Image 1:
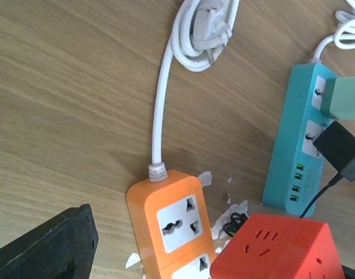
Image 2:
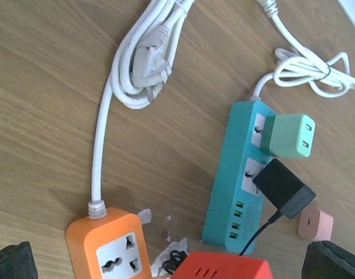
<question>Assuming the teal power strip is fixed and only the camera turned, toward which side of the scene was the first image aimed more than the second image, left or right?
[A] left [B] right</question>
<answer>A</answer>
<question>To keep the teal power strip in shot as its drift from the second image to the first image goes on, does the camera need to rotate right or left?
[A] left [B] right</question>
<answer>B</answer>
